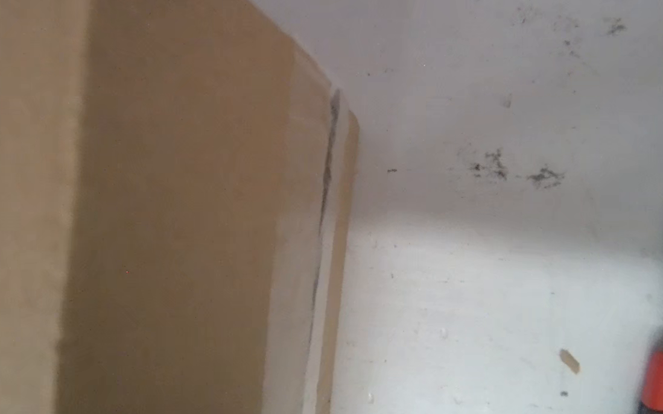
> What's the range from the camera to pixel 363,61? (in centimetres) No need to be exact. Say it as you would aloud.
Eighteen centimetres
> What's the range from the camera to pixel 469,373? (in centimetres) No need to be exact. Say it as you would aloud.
Sixteen centimetres
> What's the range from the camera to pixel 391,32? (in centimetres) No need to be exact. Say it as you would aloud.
Seventeen centimetres
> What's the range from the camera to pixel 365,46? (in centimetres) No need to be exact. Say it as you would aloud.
Eighteen centimetres
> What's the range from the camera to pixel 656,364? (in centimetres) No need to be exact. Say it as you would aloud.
Thirteen centimetres
